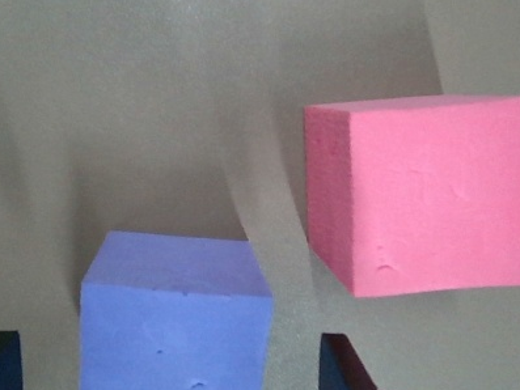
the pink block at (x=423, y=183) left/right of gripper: right
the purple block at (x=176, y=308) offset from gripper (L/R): right: 0.1 in
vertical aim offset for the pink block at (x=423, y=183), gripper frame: up: 2.3 in
